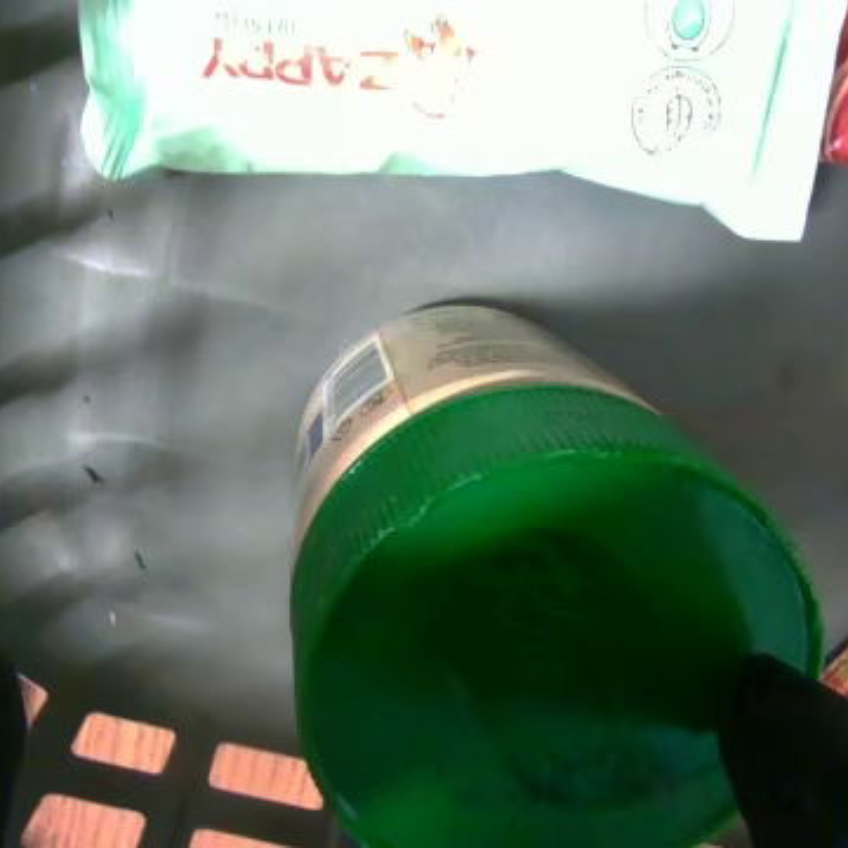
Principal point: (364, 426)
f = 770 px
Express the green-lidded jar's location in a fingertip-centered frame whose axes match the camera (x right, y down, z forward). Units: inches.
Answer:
(0.8, -0.7, -0.4)
